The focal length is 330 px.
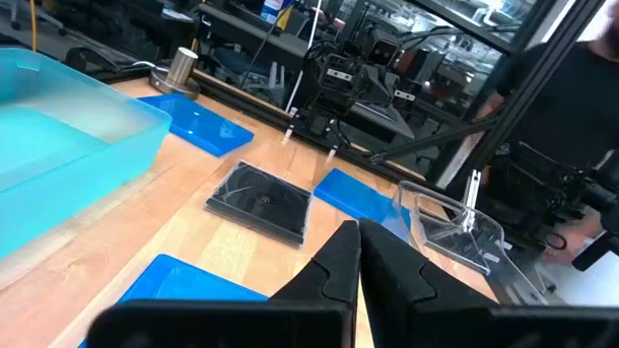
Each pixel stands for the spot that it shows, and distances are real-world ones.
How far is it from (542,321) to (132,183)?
40.8 cm

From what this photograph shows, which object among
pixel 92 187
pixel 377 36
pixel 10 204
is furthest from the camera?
pixel 377 36

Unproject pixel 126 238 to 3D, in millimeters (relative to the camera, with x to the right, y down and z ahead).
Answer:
(-167, 59, 303)

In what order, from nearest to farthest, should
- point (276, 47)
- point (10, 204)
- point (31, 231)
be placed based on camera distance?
1. point (10, 204)
2. point (31, 231)
3. point (276, 47)

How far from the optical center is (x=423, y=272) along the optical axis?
0.067 metres

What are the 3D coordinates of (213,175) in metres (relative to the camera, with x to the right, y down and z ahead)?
(-0.134, 0.001, 0.464)

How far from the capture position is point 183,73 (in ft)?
2.198

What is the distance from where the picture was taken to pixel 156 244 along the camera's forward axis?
31.4 centimetres

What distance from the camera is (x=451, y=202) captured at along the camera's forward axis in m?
0.757

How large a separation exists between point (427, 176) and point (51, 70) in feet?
2.529

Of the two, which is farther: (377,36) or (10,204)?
(377,36)

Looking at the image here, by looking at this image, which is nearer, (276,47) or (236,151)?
(236,151)

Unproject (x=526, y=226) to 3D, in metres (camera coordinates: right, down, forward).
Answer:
(0.559, 0.136, 0.825)

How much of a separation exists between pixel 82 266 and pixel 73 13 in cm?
383.7

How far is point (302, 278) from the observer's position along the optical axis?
66 millimetres

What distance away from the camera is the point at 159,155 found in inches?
17.65

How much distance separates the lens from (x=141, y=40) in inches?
120.25

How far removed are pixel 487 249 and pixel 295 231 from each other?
1.412ft

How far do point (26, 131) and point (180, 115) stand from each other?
23.4 centimetres

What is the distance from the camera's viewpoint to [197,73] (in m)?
0.783

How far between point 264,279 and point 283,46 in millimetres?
872

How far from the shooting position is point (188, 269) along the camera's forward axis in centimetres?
29.8

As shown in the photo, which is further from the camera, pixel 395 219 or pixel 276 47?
pixel 276 47
